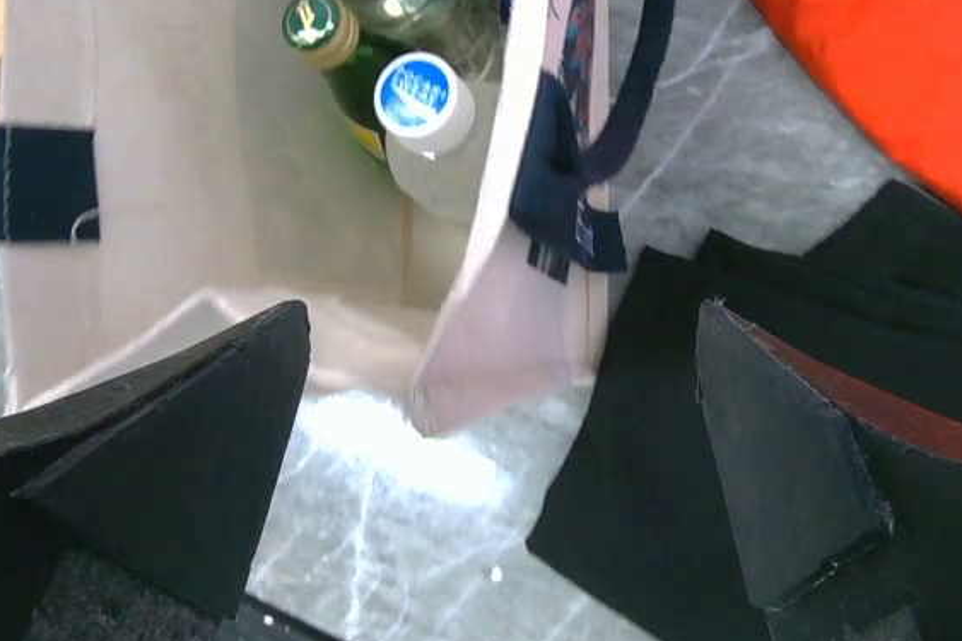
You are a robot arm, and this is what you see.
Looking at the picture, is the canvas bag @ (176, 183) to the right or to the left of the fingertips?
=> left
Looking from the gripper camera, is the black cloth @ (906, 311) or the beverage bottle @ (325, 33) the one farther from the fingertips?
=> black cloth
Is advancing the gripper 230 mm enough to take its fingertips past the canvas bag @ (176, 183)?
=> yes
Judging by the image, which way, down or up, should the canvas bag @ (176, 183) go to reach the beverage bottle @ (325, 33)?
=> up
